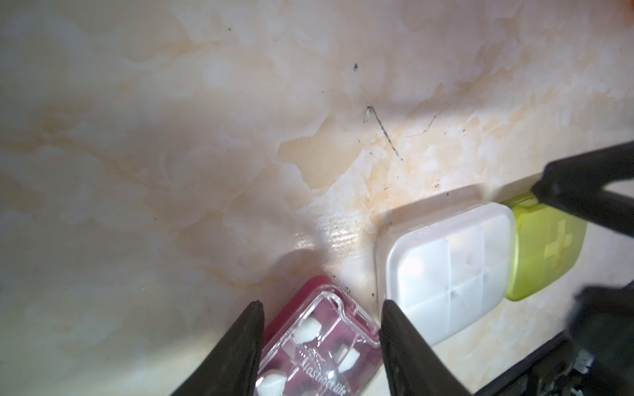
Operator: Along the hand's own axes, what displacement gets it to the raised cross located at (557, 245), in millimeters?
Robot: 181 millimeters to the right, 20 millimeters down, 69 millimeters forward
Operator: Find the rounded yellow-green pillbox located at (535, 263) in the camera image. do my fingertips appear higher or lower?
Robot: lower
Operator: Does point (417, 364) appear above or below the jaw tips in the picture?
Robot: below
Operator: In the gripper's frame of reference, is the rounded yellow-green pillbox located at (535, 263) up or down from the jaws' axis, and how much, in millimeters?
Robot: 27 millimeters down
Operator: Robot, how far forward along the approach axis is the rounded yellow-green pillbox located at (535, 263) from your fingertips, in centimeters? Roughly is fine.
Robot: approx. 6 centimeters
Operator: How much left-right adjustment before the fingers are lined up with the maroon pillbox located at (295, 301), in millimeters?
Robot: 11 millimeters to the left
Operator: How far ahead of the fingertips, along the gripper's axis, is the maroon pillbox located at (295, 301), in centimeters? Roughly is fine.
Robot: approx. 1 centimeter
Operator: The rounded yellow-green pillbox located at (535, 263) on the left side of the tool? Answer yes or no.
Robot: no
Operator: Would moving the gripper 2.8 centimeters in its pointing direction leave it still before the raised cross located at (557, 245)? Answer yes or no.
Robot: yes
